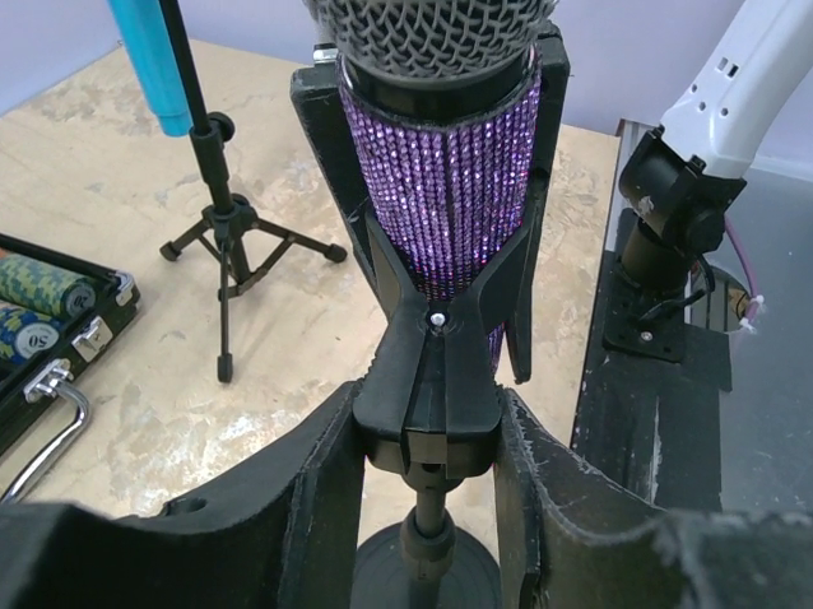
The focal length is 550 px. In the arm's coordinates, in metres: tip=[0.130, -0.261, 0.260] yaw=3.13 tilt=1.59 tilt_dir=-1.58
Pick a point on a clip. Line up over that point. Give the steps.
Clip: pixel (428, 367)
Spot straight below the gripper: (430, 397)
Gap right in the image ≈ -0.001 m
Gap up in the image ≈ -0.004 m
Image right, in the arm's axes = (cos(yaw), sin(yaw)) = (cos(3.13), sin(3.13)) = (-1.000, 0.012)
Image up, in the arm's axes = (-sin(yaw), cos(yaw)) = (-0.012, -1.000)
Move = gap right × image right + gap up × image up = -0.001 × (-1.000, 0.012) + (-0.004) × (-0.012, -1.000) = (0.001, 0.004) m
New position = tip + move = (0.130, -0.261) + (0.001, 0.004) = (0.131, -0.257) m
Length of the move = √(0.001² + 0.004²) = 0.004 m
Lined up to begin with (within 0.02 m)? 0.004 < 0.02, so yes
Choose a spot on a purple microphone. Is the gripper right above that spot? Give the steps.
Purple microphone: pixel (440, 189)
Spot straight below the gripper: (430, 397)
Gap right in the image ≈ -0.001 m
Gap up in the image ≈ 0.050 m
Image right, in the arm's axes = (cos(yaw), sin(yaw)) = (cos(3.13), sin(3.13)) = (-1.000, 0.012)
Image up, in the arm's axes = (-sin(yaw), cos(yaw)) = (-0.012, -1.000)
Move = gap right × image right + gap up × image up = -0.001 × (-1.000, 0.012) + 0.050 × (-0.012, -1.000) = (0.000, -0.050) m
New position = tip + move = (0.130, -0.261) + (0.000, -0.050) = (0.130, -0.311) m
Length of the move = √(0.000² + (-0.050)²) = 0.050 m
Lined up (within 0.02 m)? 0.050 ≥ 0.02, so no
